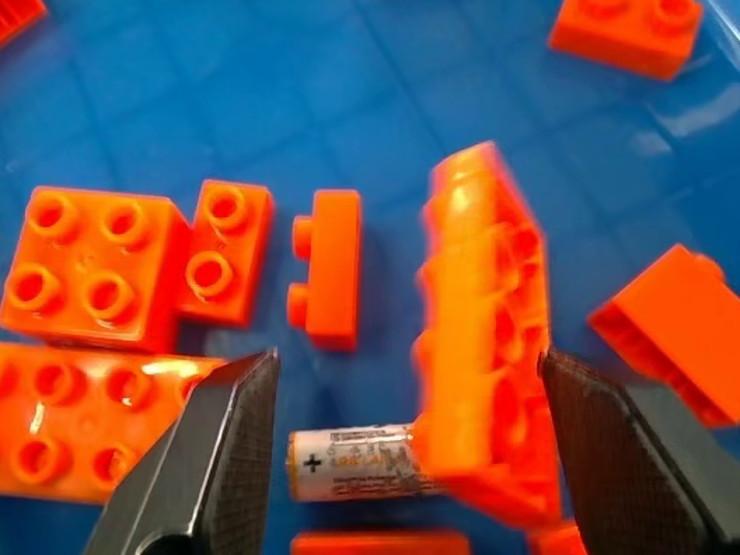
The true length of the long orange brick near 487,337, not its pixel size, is 66 millimetres.
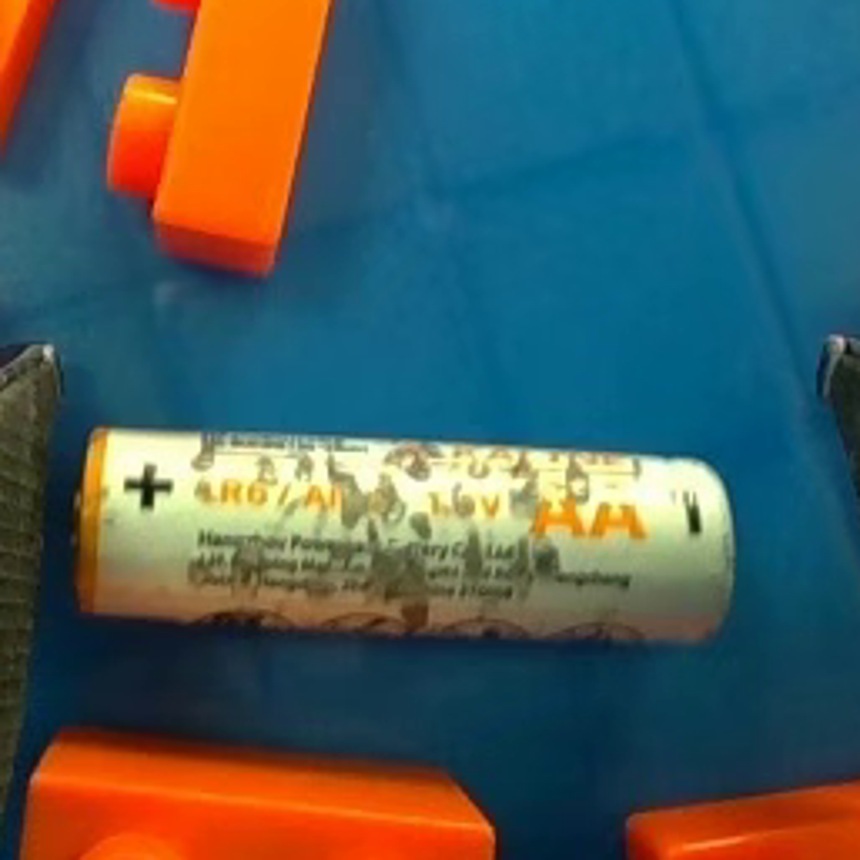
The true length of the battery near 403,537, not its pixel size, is 49 millimetres.
